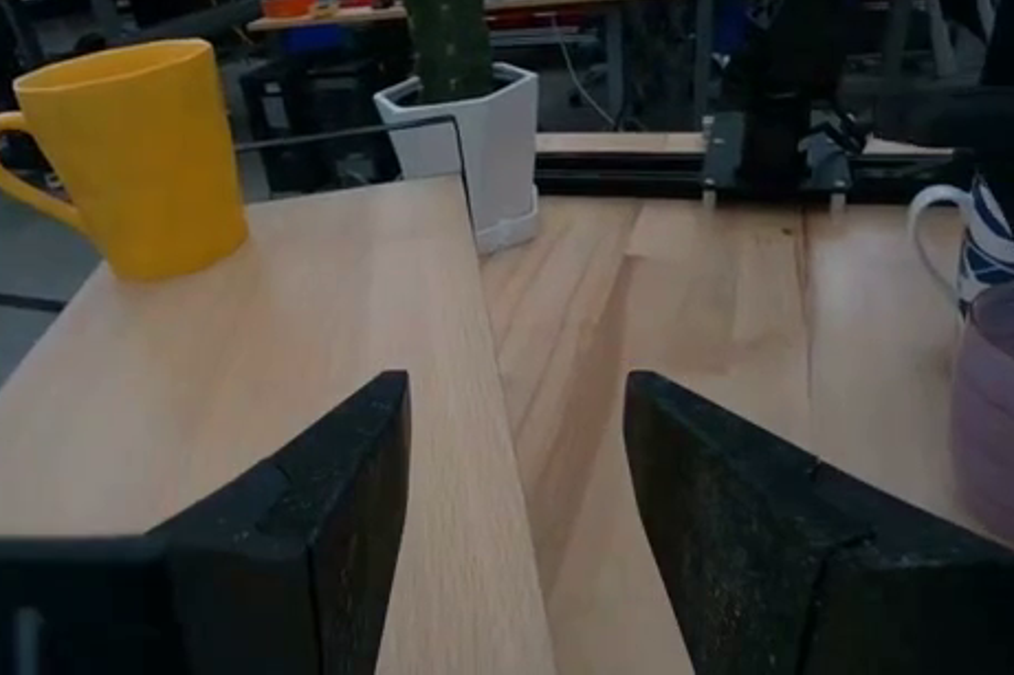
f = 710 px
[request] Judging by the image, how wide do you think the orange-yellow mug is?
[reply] 11.2 cm
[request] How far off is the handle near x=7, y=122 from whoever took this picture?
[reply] 32.0 cm
